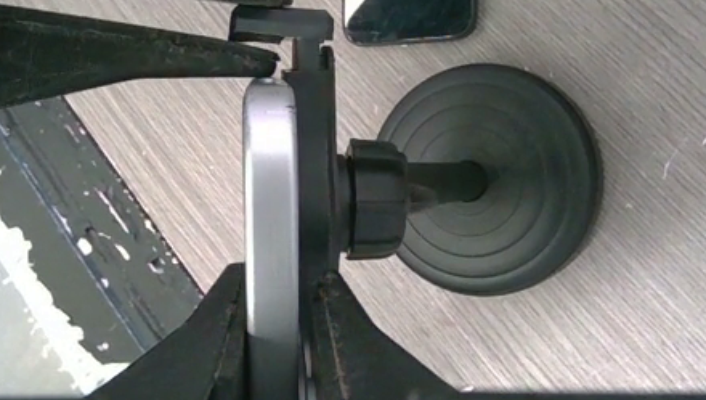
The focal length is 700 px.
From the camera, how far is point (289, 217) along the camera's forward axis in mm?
101

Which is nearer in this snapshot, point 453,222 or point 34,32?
point 34,32

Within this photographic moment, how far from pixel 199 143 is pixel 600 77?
22.9cm

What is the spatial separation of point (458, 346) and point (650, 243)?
0.106m

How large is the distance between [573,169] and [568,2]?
0.079 metres

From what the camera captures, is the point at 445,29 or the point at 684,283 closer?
the point at 684,283

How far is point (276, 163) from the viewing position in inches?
3.91

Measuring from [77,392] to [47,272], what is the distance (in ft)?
0.287

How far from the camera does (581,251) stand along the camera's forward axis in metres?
0.339

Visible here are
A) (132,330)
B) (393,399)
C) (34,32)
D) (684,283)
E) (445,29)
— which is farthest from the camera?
(132,330)

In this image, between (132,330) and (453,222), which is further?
(132,330)

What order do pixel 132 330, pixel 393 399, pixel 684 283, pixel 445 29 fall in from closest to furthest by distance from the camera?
pixel 393 399
pixel 684 283
pixel 445 29
pixel 132 330

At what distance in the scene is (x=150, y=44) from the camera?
0.128 meters

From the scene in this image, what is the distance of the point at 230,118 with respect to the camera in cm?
41.2

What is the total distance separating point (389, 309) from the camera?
0.380 metres

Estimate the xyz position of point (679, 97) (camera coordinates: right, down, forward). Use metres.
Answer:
(0.144, -0.046, 0.318)

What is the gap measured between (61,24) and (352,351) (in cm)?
7.3

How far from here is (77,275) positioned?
466mm

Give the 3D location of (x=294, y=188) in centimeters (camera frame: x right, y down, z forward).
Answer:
(-0.9, -0.2, 10.1)

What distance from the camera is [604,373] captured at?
0.339 metres

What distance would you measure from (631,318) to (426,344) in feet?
0.332

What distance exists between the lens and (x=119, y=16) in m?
0.442

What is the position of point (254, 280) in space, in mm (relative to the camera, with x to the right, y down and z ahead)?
(-15, 12, 102)
